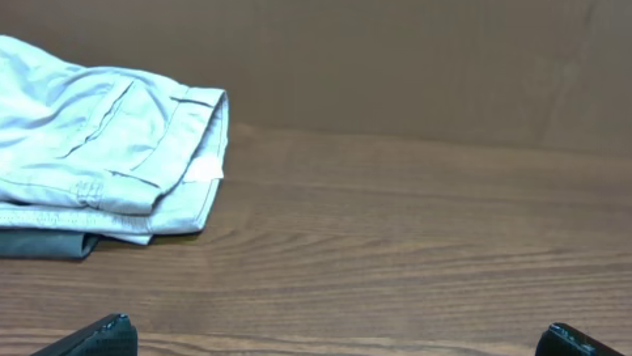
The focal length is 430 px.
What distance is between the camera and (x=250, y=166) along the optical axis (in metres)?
0.506

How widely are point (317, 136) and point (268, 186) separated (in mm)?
149

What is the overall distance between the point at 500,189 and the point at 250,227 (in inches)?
12.24

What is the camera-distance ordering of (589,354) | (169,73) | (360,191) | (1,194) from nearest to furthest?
(589,354)
(1,194)
(360,191)
(169,73)

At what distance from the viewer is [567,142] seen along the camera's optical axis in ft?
2.063

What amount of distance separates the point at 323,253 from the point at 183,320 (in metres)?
0.131

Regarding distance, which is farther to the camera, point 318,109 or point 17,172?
point 318,109

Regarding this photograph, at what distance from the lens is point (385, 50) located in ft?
1.817

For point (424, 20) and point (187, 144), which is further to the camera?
point (424, 20)

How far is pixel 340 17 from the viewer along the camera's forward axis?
0.532 meters

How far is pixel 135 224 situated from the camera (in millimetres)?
358

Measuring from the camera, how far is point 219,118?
19.52 inches

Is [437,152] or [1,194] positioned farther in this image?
[437,152]

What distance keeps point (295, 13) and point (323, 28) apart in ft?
0.129

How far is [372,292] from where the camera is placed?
34.2cm

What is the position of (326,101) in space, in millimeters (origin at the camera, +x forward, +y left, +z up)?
(589, -15, 105)

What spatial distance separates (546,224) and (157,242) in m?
0.397

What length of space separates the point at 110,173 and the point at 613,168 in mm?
653

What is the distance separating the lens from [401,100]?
58.9cm

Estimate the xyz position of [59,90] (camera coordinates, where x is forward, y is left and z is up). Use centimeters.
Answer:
(45.9, 26.7, 9.1)

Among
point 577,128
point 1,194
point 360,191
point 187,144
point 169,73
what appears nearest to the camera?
point 1,194

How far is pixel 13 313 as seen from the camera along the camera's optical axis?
0.977 feet

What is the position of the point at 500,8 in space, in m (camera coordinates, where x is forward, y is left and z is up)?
(0.528, -0.234, 0.214)
